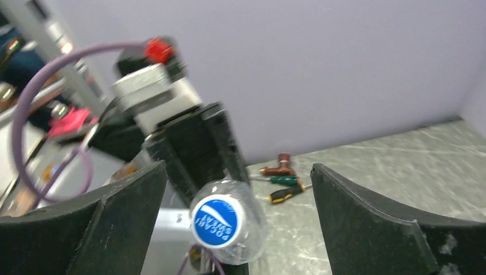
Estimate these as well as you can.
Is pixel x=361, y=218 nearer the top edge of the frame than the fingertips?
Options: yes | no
no

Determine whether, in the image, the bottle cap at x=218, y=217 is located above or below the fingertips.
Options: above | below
below

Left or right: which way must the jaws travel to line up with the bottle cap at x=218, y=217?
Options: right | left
left

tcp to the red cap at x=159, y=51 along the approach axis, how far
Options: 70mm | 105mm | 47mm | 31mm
105mm

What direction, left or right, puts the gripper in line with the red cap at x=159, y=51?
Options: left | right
left

